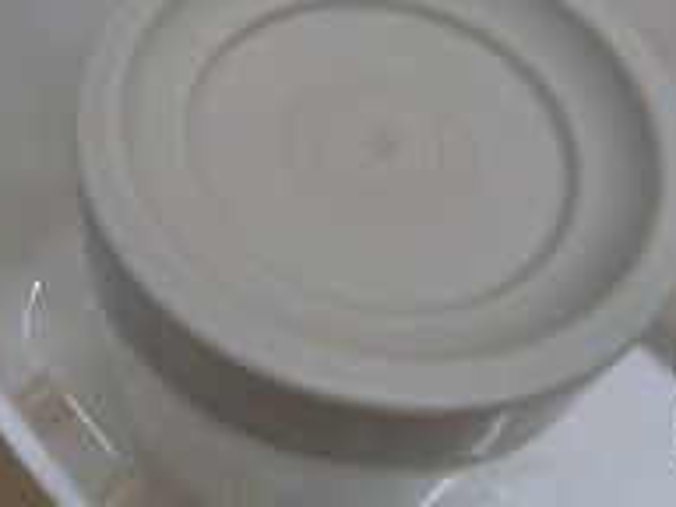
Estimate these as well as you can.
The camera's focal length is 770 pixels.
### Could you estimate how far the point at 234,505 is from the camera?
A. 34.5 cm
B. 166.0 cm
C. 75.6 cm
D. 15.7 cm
D

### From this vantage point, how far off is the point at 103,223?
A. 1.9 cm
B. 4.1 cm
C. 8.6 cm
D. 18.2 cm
C

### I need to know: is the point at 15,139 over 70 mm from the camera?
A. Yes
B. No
A

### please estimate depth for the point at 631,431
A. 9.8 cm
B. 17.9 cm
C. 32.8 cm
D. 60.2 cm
B

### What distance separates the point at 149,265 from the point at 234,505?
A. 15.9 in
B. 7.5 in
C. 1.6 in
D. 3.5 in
D

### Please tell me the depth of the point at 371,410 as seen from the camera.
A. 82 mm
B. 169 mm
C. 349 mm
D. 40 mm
A

